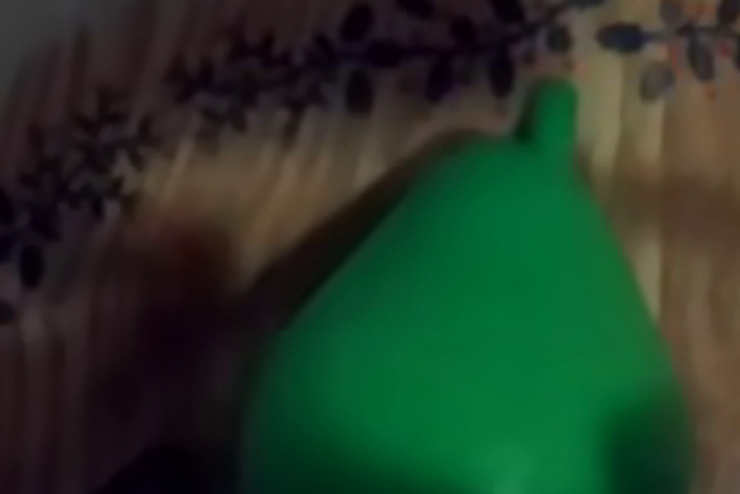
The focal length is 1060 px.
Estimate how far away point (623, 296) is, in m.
0.176
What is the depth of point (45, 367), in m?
0.185
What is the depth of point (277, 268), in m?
0.196
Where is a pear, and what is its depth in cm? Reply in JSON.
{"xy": [468, 443], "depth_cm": 15.7}
